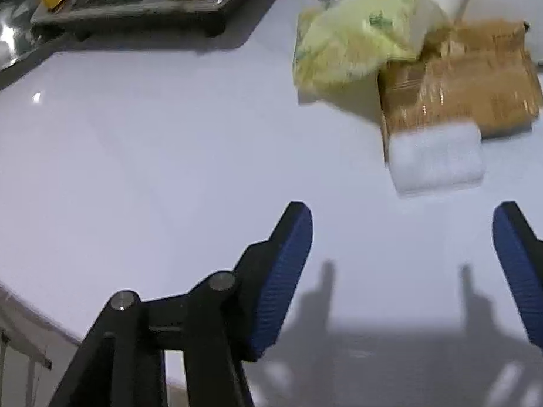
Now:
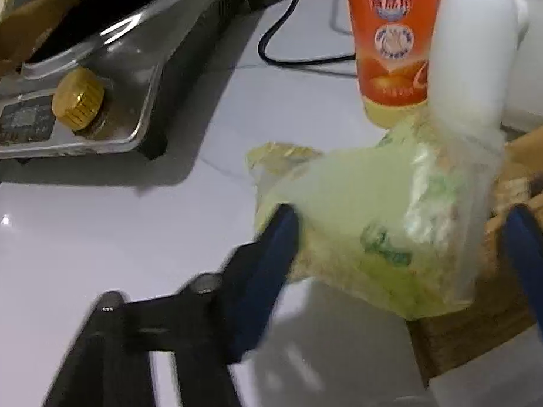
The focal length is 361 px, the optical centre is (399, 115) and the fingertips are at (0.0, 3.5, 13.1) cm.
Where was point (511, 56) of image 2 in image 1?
out of view
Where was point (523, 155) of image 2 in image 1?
[464, 32]
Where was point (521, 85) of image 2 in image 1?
[475, 5]
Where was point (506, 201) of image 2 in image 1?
[448, 50]
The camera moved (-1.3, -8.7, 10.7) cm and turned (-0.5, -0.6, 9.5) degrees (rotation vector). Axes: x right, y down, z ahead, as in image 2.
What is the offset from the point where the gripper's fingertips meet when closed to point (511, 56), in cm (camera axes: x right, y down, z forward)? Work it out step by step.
Match in image 1: out of view, so can't triangulate
Depth ≈ 14.6 cm
Right of the camera ≈ 4.7 cm
Down from the camera ≈ -2.5 cm
From the fingertips = (right, down, depth) − fingertips = (4.7, -2.5, 14.6) − (0.0, 3.5, 13.1) = (4.7, -6.0, 1.5) cm
Between the fingers? no
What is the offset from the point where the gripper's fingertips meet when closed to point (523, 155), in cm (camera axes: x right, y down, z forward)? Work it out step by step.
Match in image 1: (464, 32)
Lens distortion: small
Without the rotation = (464, 32) rotated by (0.5, 0.6, -9.5) degrees = (453, 19)
Disparity in y = 19 − 155 = -136 px
Pixels from centre = 19 − 115 = -96 px
Depth = (focal length × move down − pixels from centre × move ahead) ÷ disparity = (361 × (-8.7) − (-96) × 10.7) ÷ (-136) = (-3140.7 − (-1027.2)) ÷ (-136) = -2113.5 ÷ (-136) = 15.5 cm
Right of the camera ≈ 5.5 cm
Down from the camera ≈ 1.8 cm
From the fingertips = (right, down, depth) − fingertips = (5.5, 1.8, 15.5) − (0.0, 3.5, 13.1) = (5.5, -1.7, 2.4) cm
Between the fingers? no
